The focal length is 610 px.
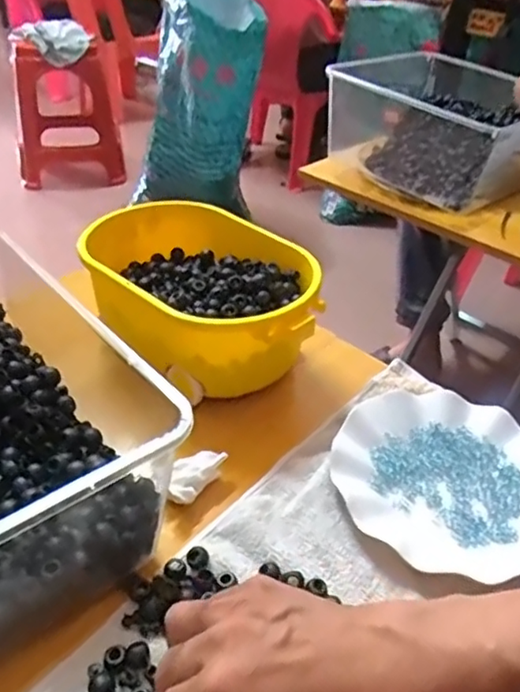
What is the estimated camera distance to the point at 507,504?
478 millimetres

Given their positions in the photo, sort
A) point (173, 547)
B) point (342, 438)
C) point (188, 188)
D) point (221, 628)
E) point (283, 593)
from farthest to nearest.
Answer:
point (188, 188)
point (342, 438)
point (173, 547)
point (283, 593)
point (221, 628)

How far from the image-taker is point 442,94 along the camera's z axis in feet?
3.599

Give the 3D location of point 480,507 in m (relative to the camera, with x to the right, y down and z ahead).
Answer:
(0.172, 0.126, 0.476)

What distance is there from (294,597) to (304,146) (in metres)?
2.001

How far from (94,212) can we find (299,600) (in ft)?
6.723

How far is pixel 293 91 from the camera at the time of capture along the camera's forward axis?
2074 mm

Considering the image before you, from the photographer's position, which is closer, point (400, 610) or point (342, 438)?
point (400, 610)

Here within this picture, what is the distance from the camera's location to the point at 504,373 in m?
1.506

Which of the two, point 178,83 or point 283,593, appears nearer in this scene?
point 283,593

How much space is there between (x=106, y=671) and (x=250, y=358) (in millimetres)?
255

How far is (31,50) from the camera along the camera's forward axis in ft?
6.197

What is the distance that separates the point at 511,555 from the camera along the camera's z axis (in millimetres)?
442

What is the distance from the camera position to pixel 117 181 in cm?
215.3

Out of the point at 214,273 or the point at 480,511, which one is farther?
the point at 214,273

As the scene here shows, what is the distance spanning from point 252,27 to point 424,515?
1349 millimetres

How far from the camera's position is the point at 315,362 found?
2.039 ft

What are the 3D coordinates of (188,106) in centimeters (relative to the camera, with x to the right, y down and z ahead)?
(-18.4, -61.9, 161.0)

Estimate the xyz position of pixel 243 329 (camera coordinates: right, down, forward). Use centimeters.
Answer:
(-1.3, -1.4, 50.0)

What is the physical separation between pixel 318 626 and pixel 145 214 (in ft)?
1.576

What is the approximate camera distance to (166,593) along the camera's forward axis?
1.316ft

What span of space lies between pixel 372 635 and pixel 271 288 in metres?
0.335

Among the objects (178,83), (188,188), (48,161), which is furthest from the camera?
(48,161)
